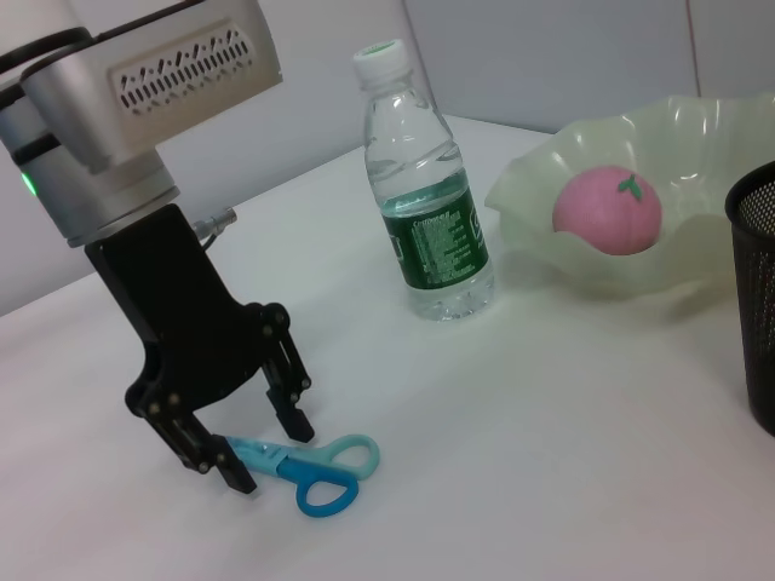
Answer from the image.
<question>Quick check: width of the bottle @ [415, 170]?
(a) 0.217 meters
(b) 0.089 meters
(c) 0.139 meters
(d) 0.057 meters</question>
<answer>d</answer>
<question>Depth-wise, the bottle @ [415, 170] or the fruit plate @ [693, 145]: which comes first?
(a) the bottle
(b) the fruit plate</question>
<answer>a</answer>
<question>If you measured the bottle @ [415, 170] with a tape, what would you get along its longest side?
(a) 0.097 meters
(b) 0.179 meters</question>
<answer>b</answer>
<question>Roughly how far is the fruit plate @ [693, 145] from the scissors @ [305, 466] in the actual scene?
(a) 0.226 meters
(b) 0.358 meters
(c) 0.897 meters
(d) 0.566 meters</question>
<answer>b</answer>
